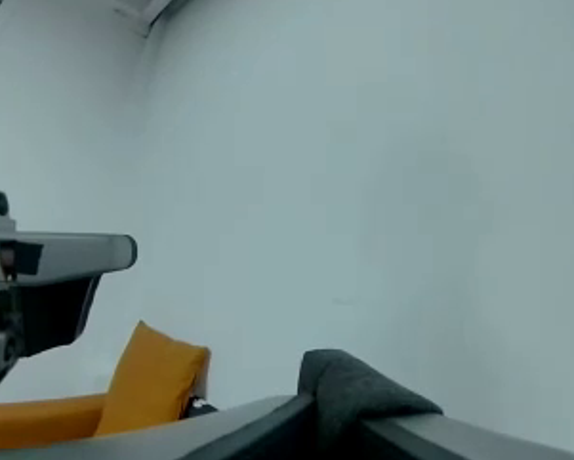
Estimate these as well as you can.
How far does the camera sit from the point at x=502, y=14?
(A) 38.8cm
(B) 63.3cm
A
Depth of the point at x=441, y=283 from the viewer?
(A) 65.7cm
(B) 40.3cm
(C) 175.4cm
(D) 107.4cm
B
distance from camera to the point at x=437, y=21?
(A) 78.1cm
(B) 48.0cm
B
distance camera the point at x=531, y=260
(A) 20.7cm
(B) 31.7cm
B
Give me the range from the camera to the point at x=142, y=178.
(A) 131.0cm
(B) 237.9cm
A
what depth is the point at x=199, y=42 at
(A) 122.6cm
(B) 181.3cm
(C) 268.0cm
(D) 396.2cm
A
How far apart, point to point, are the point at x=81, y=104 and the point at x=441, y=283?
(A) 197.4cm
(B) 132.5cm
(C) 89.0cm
A
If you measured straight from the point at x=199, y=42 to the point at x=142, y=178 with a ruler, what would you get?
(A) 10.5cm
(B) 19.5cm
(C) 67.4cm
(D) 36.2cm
C
